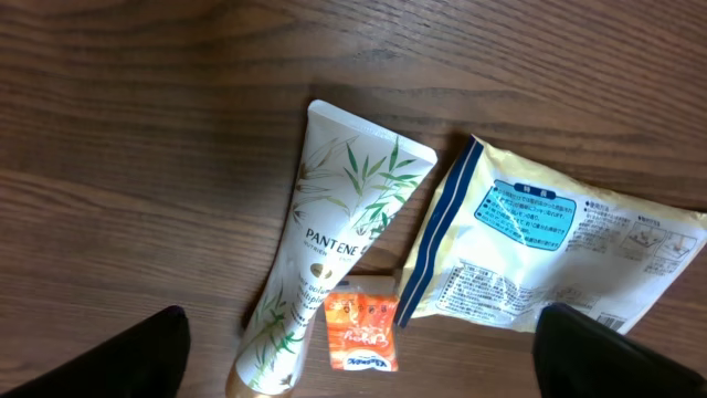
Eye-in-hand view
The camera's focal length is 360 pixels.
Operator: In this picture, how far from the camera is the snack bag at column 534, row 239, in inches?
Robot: Around 8.7in.
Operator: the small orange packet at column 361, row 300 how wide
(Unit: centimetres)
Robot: Around 4.4cm.
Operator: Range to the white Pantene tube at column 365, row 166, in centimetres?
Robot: Around 19.6cm.
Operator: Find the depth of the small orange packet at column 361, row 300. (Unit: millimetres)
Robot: Around 241mm.
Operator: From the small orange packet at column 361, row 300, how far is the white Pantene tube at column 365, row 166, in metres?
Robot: Around 0.097m.
